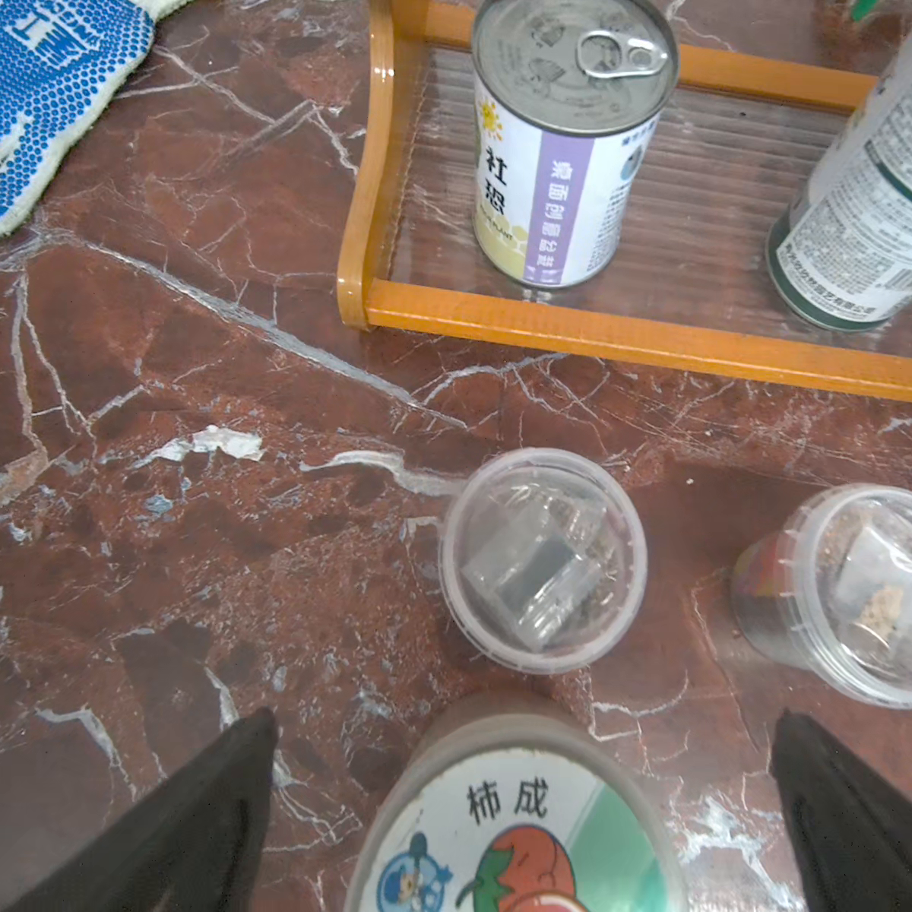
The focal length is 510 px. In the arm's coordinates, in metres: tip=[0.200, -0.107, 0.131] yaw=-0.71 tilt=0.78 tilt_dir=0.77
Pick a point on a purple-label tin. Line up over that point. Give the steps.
Purple-label tin: at (563, 150)
Spot straight below the gripper: (492, 677)
Offset right in the image ~ 0.019 m
Offset up in the image ~ 0.167 m
Image right, in the arm's axes = (cos(yaw), sin(yaw)) = (cos(-0.71), sin(-0.71)) = (0.758, -0.652)
Image up, in the arm's axes = (-sin(yaw), cos(yaw)) = (0.652, 0.758)
Move = offset right * image right + offset up * image up = 0.019 * (0.758, -0.652) + 0.167 * (0.652, 0.758) = (0.123, 0.114) m
Target = tip + move = (0.200, -0.107) + (0.123, 0.114) = (0.323, 0.007) m
Distance to move = sqrt(0.123**2 + 0.114**2) = 0.168 m
Lined up already (within 0.02 m)? 0.168 >= 0.02, so no
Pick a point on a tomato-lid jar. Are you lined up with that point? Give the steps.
Tomato-lid jar: at (520, 829)
Spot straight below the gripper: (492, 677)
Offset right in the image ~ 0.004 m
Offset up in the image ~ -0.026 m
Image right, in the arm's axes = (cos(yaw), sin(yaw)) = (cos(-0.71), sin(-0.71)) = (0.758, -0.652)
Image up, in the arm's axes = (-sin(yaw), cos(yaw)) = (0.652, 0.758)
Move = offset right * image right + offset up * image up = 0.004 * (0.758, -0.652) + (-0.026) * (0.652, 0.758) = (-0.014, -0.022) m
Target = tip + move = (0.200, -0.107) + (-0.014, -0.022) = (0.186, -0.129) m
Distance to move = sqrt((-0.014)**2 + (-0.022)**2) = 0.026 m
Lined up (within 0.02 m)? 0.026 >= 0.02, so no
